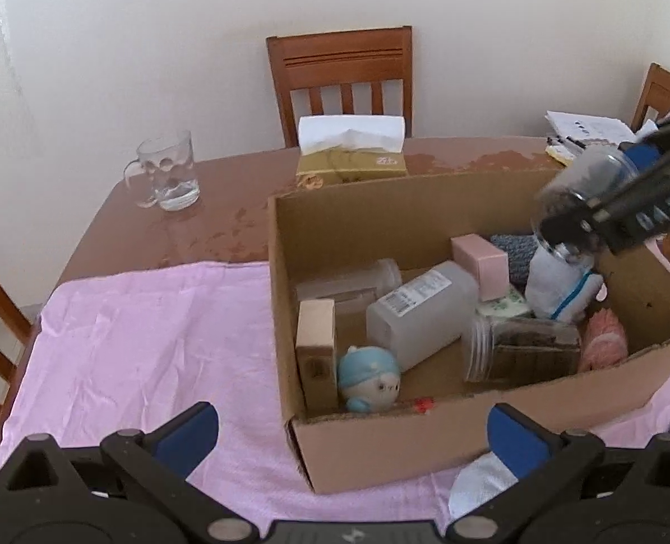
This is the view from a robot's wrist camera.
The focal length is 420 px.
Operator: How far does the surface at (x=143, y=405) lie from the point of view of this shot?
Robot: approximately 308 millimetres
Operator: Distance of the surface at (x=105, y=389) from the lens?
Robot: approximately 322 millimetres
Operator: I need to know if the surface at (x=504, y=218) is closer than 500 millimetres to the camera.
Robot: yes
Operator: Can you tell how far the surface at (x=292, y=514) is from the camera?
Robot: approximately 240 millimetres
